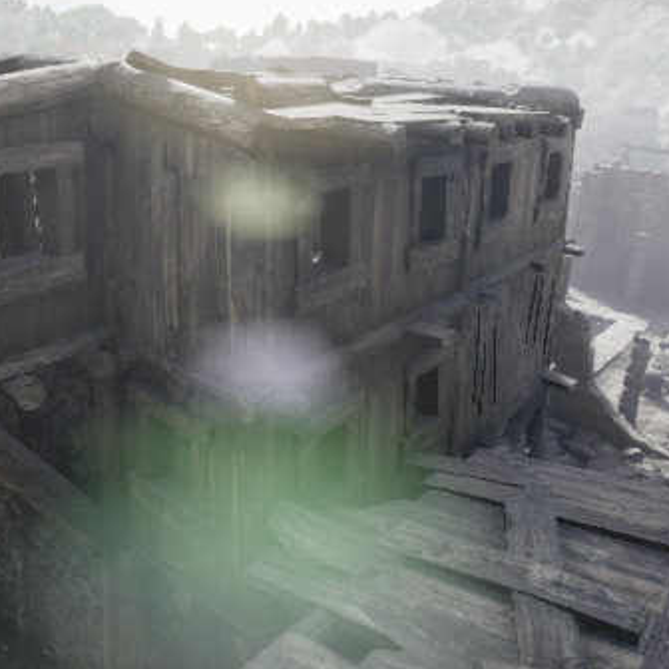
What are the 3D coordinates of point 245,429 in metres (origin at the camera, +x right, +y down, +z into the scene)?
(-0.92, 0.93, 6.49)

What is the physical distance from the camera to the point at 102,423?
25.3 feet

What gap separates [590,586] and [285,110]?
4873 mm

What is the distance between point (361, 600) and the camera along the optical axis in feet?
19.9

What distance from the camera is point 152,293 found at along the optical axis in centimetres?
688

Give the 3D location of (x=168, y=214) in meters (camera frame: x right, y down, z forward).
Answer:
(-1.76, -1.28, 6.45)

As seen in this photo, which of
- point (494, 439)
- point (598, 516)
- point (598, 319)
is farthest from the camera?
point (598, 319)

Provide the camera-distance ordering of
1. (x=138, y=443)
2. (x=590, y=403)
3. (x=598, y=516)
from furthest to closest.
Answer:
(x=590, y=403) → (x=138, y=443) → (x=598, y=516)

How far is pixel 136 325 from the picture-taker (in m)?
7.15

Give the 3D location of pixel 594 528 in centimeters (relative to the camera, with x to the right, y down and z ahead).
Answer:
(259, 193, 706)

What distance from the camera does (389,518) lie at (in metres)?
7.24

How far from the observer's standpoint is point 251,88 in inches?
223

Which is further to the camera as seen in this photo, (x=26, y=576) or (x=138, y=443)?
(x=26, y=576)

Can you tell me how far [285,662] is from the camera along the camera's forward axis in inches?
215

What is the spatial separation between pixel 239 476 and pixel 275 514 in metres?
0.52

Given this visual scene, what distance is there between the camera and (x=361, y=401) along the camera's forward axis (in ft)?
26.1

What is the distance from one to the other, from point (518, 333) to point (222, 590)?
7.38 m

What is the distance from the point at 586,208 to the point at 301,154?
3449 centimetres

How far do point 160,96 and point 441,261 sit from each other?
14.8 feet

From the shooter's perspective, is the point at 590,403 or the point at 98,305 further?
the point at 590,403

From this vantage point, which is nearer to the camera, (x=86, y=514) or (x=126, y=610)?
(x=86, y=514)

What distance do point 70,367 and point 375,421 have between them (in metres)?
4.02

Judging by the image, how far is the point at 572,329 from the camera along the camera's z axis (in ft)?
64.4
